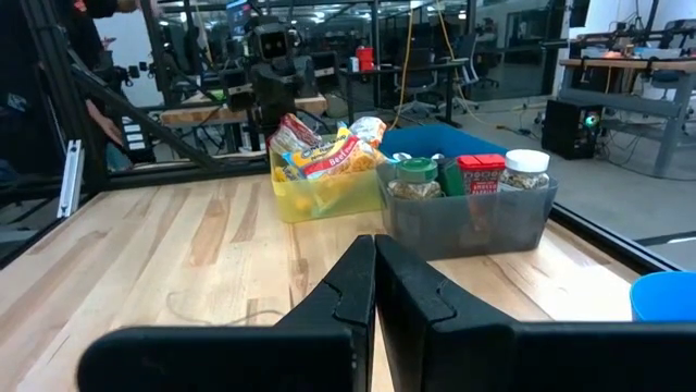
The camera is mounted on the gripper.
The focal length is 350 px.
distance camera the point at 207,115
164 cm

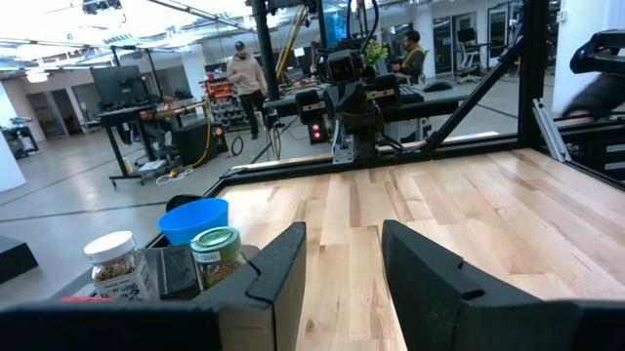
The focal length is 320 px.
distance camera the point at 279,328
6 cm

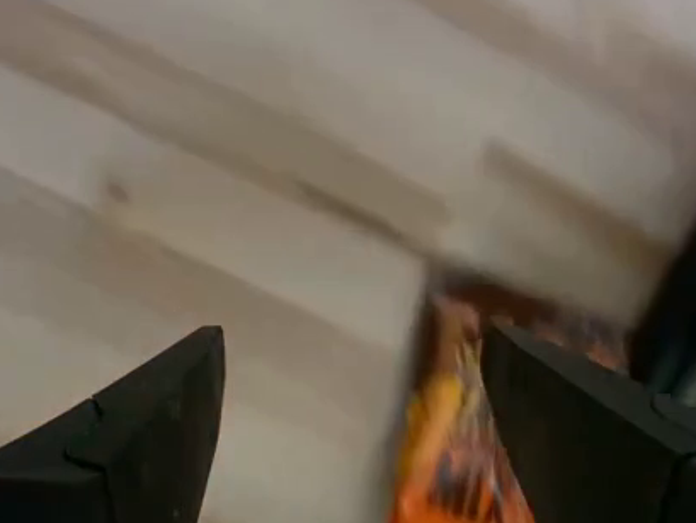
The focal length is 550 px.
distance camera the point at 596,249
23 cm

